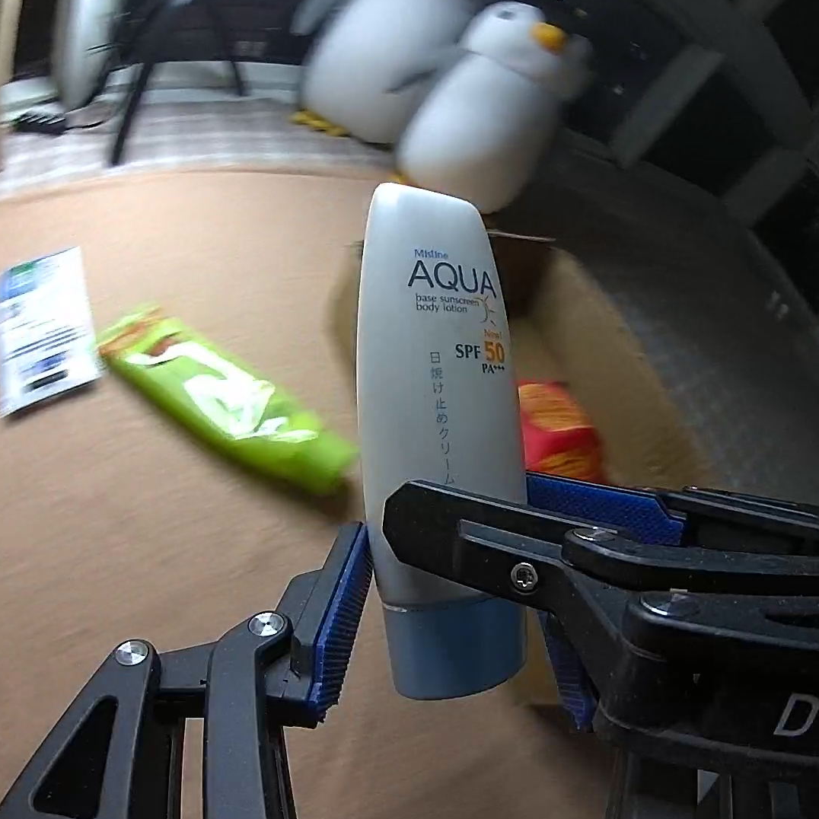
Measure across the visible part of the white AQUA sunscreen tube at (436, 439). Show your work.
Real span ≈ 4.1 cm
Opposite edges: (360, 446), (520, 433)
Span in the image = √((520 - 360)² + (446 - 433)²) = 161 px
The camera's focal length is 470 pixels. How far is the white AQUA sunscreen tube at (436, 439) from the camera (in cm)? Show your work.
Distance from the camera = focal length × real span / span in the image = 470 × 4.1 / 161 = 12.0 cm
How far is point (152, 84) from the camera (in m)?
0.321
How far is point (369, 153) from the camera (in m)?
0.410
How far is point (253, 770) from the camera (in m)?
0.043
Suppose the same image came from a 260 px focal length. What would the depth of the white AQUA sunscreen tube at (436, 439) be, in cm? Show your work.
Distance from the camera = focal length × real span / span in the image = 260 × 4.1 / 161 = 6.6 cm
